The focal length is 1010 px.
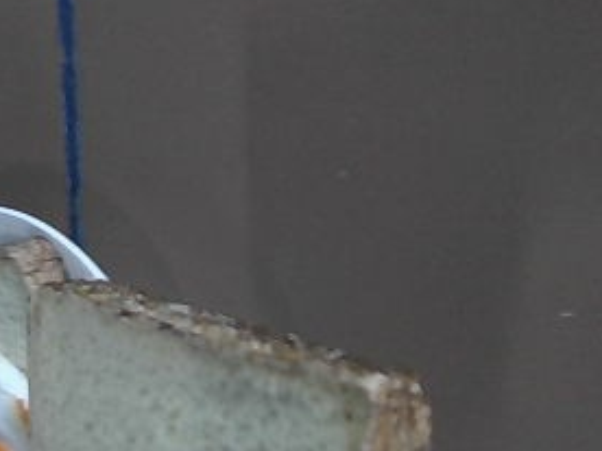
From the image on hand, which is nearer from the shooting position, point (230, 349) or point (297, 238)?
point (230, 349)

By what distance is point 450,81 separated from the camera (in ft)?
1.033

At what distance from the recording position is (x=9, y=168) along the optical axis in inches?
17.51

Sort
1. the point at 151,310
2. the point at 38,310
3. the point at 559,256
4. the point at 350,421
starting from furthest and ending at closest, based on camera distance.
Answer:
the point at 559,256 → the point at 38,310 → the point at 151,310 → the point at 350,421

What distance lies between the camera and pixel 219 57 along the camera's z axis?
0.368m

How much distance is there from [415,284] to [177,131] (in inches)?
4.48

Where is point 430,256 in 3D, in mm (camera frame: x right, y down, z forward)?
(41, 10, 325)

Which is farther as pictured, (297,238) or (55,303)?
(297,238)

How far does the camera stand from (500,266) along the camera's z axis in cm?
31.2

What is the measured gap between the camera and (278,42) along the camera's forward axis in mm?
351

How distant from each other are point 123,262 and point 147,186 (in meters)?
0.035

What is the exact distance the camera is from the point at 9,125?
442mm

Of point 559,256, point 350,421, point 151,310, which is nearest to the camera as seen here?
point 350,421

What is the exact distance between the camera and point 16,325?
1.234 ft

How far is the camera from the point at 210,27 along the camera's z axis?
0.368m

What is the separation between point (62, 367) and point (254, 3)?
0.198 metres

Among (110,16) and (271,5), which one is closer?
(271,5)

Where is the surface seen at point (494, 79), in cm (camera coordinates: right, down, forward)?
(5.8, -4.4, 30.6)

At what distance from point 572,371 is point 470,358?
33 millimetres

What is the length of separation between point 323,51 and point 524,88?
0.073 metres

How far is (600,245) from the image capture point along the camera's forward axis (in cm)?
29.3

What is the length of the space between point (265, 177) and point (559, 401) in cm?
12.6

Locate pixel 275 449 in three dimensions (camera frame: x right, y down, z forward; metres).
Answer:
(-0.004, 0.033, 0.150)
